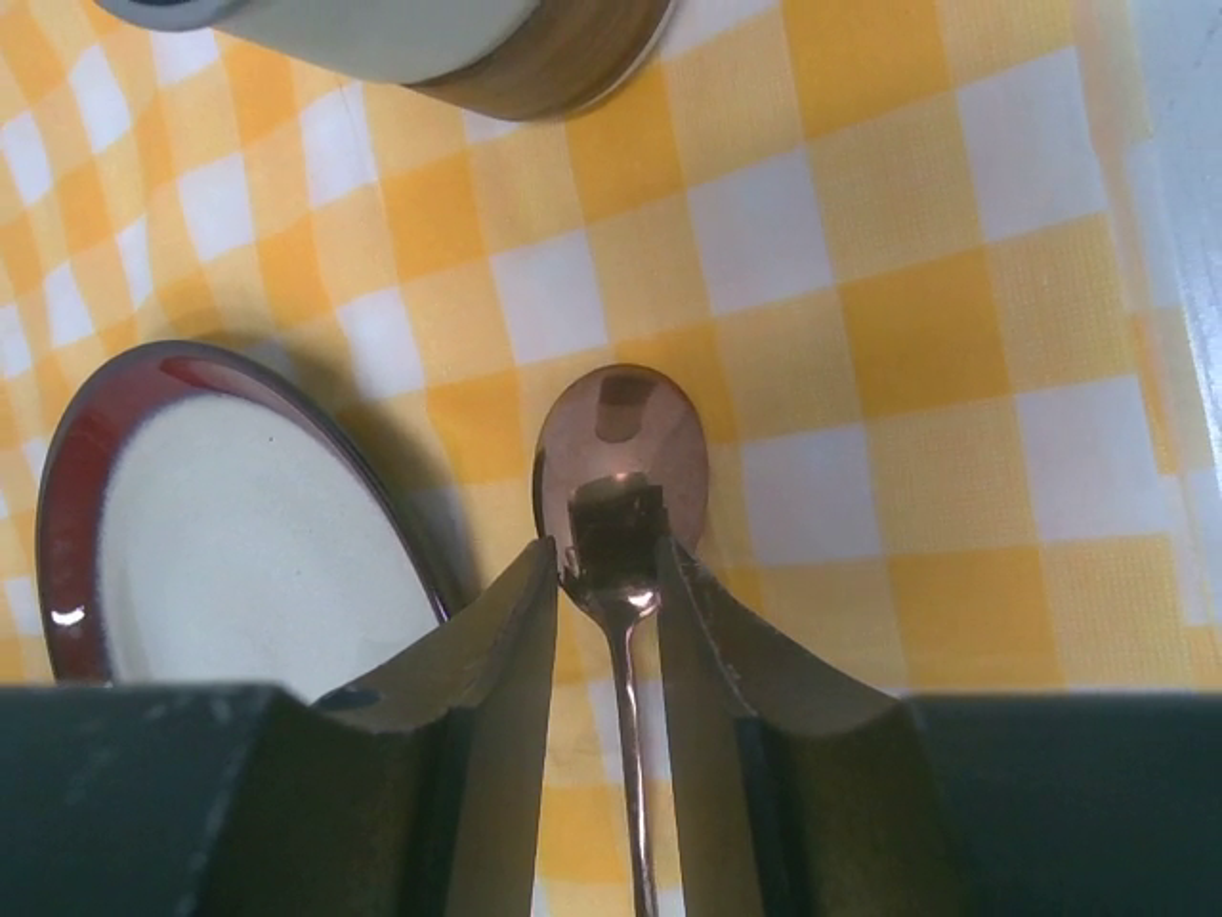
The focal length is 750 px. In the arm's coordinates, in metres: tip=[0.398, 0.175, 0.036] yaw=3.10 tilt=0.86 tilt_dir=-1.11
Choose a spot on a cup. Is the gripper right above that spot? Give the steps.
Cup: pixel (503, 58)
Spot straight below the gripper: (606, 556)
Gap right in the picture ≈ -0.010 m
Gap up in the picture ≈ 0.090 m
Picture right, in the arm's axes = (cos(yaw), sin(yaw)) = (cos(3.10), sin(3.10)) = (-0.999, 0.042)
Picture up, in the arm's axes = (-sin(yaw), cos(yaw)) = (-0.042, -0.999)
Move = gap right · picture right + gap up · picture up = -0.010 · (-0.999, 0.042) + 0.090 · (-0.042, -0.999) = (0.006, -0.090) m
Target = tip + move = (0.398, 0.175) + (0.006, -0.090) = (0.404, 0.085) m
Length of the move = √(0.006² + (-0.090)²) = 0.090 m
Lined up (within 0.02 m)? 0.090 ≥ 0.02, so no
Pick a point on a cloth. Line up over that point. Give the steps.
Cloth: pixel (846, 214)
Spot straight below the gripper: (606, 556)
Gap right in the picture ≈ 0.040 m
Gap up in the picture ≈ 0.065 m
Picture right, in the arm's axes = (cos(yaw), sin(yaw)) = (cos(3.10), sin(3.10)) = (-0.999, 0.042)
Picture up, in the arm's axes = (-sin(yaw), cos(yaw)) = (-0.042, -0.999)
Move = gap right · picture right + gap up · picture up = 0.040 · (-0.999, 0.042) + 0.065 · (-0.042, -0.999) = (-0.043, -0.063) m
Target = tip + move = (0.398, 0.175) + (-0.043, -0.063) = (0.355, 0.112) m
Length of the move = √((-0.043)² + (-0.063)²) = 0.076 m
Lined up already (within 0.02 m)? 0.076 ≥ 0.02, so no
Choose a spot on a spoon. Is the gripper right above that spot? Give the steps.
Spoon: pixel (621, 459)
Spot straight below the gripper: (606, 556)
Gap right in the picture ≈ 0.002 m
Gap up in the picture ≈ 0.019 m
Picture right, in the arm's axes = (cos(yaw), sin(yaw)) = (cos(3.10), sin(3.10)) = (-0.999, 0.042)
Picture up, in the arm's axes = (-sin(yaw), cos(yaw)) = (-0.042, -0.999)
Move = gap right · picture right + gap up · picture up = 0.002 · (-0.999, 0.042) + 0.019 · (-0.042, -0.999) = (-0.003, -0.019) m
Target = tip + move = (0.398, 0.175) + (-0.003, -0.019) = (0.395, 0.156) m
Length of the move = √((-0.003)² + (-0.019)²) = 0.019 m
Lined up (within 0.02 m)? 0.019 < 0.02, so yes
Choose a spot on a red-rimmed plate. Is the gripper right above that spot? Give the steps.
Red-rimmed plate: pixel (146, 381)
Spot straight below the gripper: (606, 556)
Gap right in the picture ≈ -0.159 m
Gap up in the picture ≈ 0.032 m
Picture right, in the arm's axes = (cos(yaw), sin(yaw)) = (cos(3.10), sin(3.10)) = (-0.999, 0.042)
Picture up, in the arm's axes = (-sin(yaw), cos(yaw)) = (-0.042, -0.999)
Move = gap right · picture right + gap up · picture up = -0.159 · (-0.999, 0.042) + 0.032 · (-0.042, -0.999) = (0.157, -0.039) m
Target = tip + move = (0.398, 0.175) + (0.157, -0.039) = (0.555, 0.136) m
Length of the move = √(0.157² + (-0.039)²) = 0.162 m
Lined up (within 0.02 m)? 0.162 ≥ 0.02, so no
